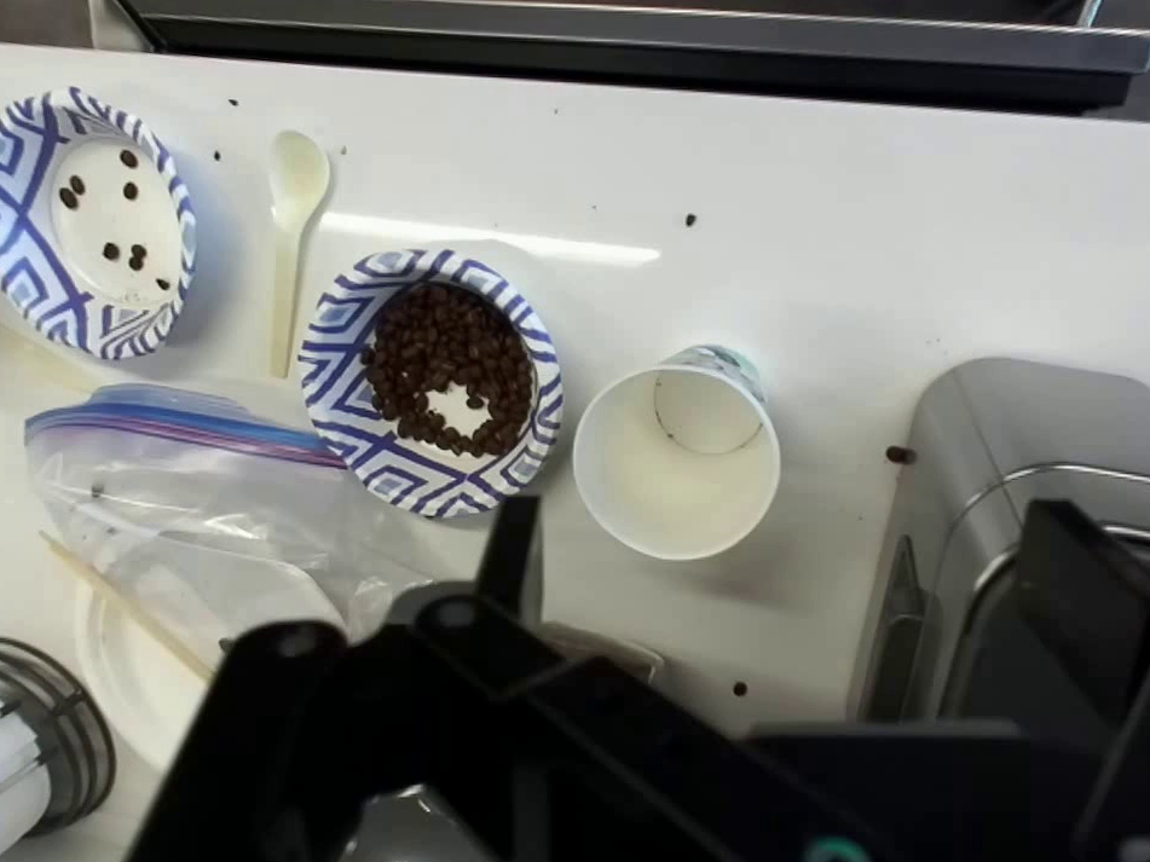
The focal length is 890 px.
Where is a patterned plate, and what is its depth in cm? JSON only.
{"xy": [429, 481], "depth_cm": 51.5}
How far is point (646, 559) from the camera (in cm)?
52.1
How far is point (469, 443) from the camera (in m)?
0.521
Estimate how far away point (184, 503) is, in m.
0.564
